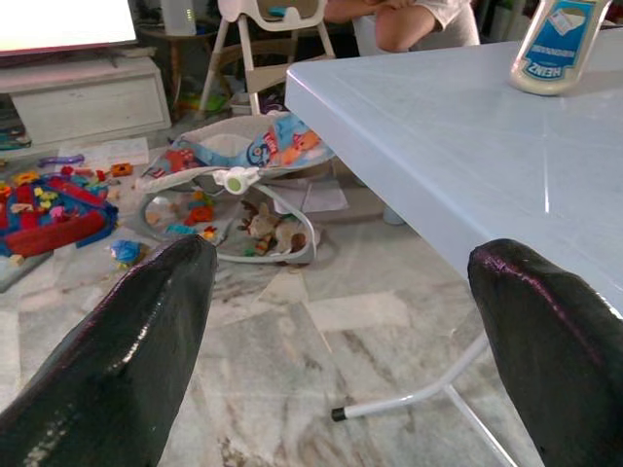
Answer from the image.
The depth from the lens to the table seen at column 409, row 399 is 86.0 cm.
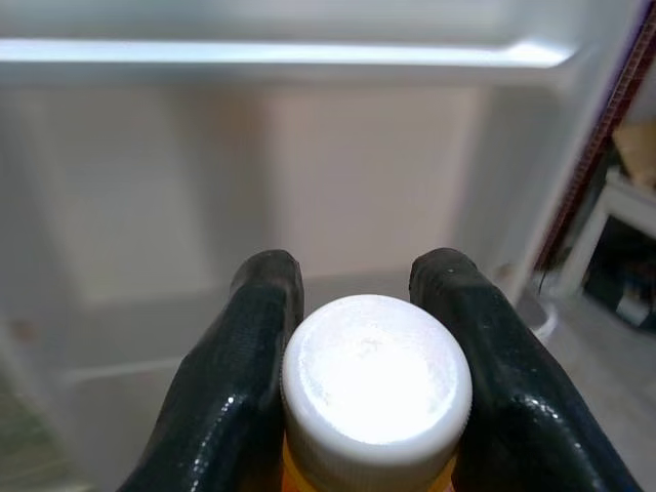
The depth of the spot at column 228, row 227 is 28.8 cm.
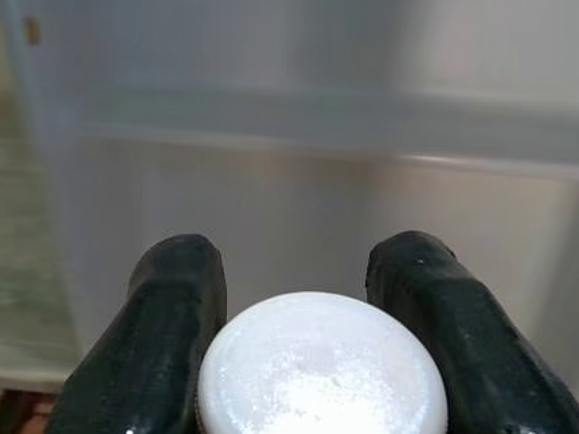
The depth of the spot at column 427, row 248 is 9.1 cm.
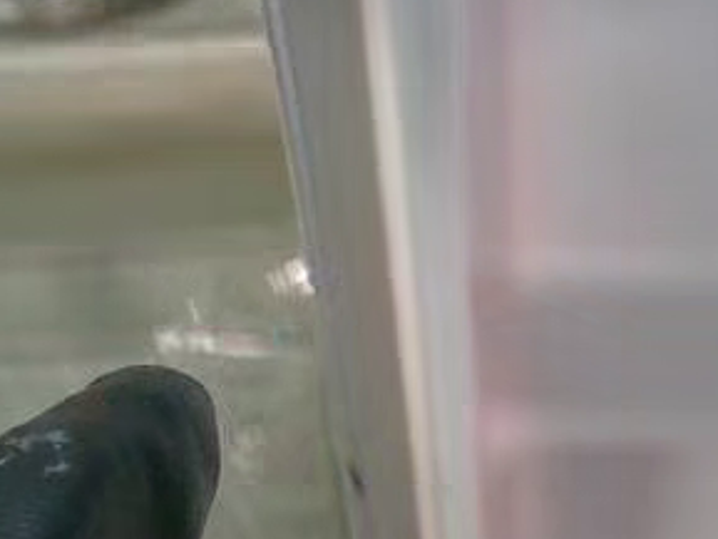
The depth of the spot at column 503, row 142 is 26.0 cm.
